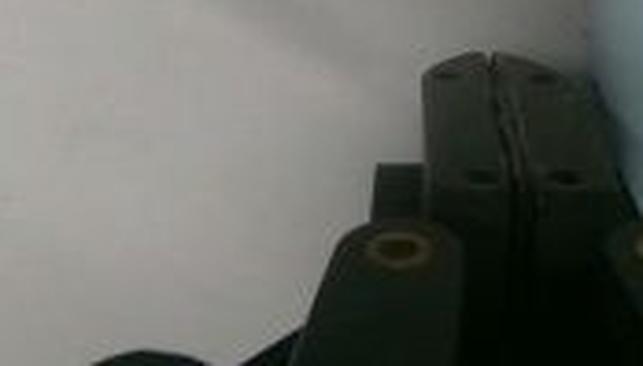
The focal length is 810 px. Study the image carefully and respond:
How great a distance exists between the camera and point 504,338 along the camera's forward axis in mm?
77

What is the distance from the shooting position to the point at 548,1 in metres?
0.118

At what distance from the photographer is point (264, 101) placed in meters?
0.124

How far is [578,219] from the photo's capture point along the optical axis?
0.073m

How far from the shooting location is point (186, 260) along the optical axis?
0.124 m

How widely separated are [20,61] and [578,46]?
8.6 centimetres

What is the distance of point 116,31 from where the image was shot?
128mm

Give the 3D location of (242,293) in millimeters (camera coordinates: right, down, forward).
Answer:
(-11, 16, 123)

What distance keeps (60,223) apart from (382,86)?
5.2 centimetres

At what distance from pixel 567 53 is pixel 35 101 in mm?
82

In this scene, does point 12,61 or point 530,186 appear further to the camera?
point 12,61

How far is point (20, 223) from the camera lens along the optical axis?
0.128m

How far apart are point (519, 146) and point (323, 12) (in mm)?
51

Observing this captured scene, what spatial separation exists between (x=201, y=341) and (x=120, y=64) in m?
0.044

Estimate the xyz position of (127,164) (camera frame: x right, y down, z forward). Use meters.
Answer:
(-0.029, -0.003, 0.126)

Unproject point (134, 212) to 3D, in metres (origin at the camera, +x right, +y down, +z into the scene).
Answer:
(-0.027, 0.004, 0.126)

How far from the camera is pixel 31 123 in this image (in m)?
0.129

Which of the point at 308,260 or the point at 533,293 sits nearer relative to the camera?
the point at 533,293

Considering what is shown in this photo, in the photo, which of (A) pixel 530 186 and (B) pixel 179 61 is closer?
(A) pixel 530 186

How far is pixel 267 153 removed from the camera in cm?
12.3
